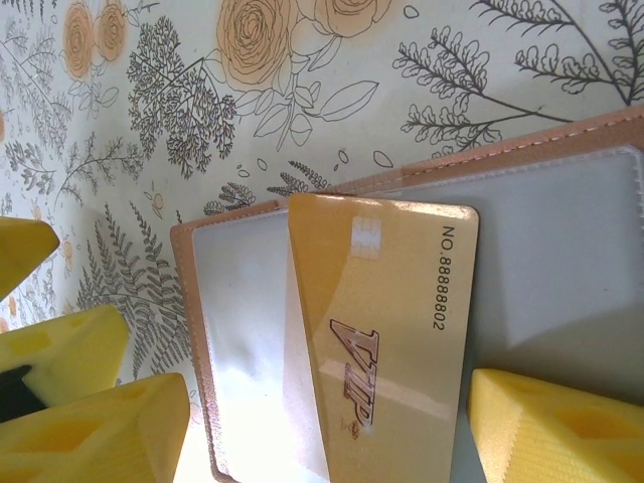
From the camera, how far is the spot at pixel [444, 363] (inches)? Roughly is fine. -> approximately 4 inches
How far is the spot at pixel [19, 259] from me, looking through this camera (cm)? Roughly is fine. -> approximately 20 centimeters
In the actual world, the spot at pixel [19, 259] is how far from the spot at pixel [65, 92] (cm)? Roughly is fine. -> approximately 11 centimeters
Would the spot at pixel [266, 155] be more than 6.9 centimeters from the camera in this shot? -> yes
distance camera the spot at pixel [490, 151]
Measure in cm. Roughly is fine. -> approximately 9 centimeters
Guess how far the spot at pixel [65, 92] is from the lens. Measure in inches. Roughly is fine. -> approximately 9 inches
